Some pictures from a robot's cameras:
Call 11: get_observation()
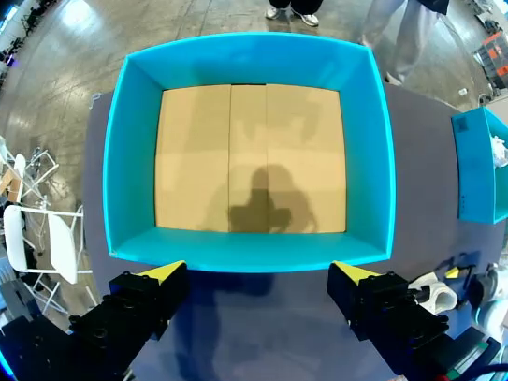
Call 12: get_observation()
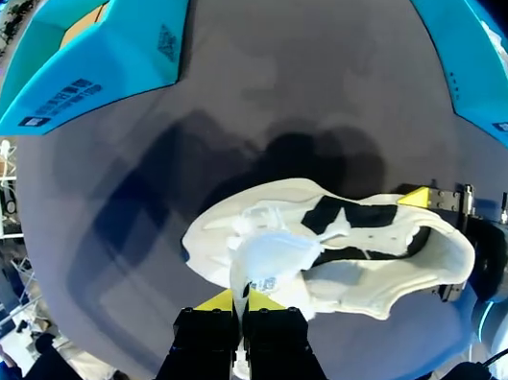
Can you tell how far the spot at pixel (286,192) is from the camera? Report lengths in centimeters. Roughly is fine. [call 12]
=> 19
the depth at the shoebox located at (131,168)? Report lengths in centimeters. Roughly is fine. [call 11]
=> 26
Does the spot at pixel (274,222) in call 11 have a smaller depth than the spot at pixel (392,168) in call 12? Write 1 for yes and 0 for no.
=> 0
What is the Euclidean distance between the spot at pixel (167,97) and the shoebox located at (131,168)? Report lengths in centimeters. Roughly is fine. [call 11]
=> 17
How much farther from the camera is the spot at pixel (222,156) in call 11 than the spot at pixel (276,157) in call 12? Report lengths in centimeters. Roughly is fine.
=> 12
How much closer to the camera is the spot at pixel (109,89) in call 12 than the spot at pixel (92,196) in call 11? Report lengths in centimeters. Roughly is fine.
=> 17
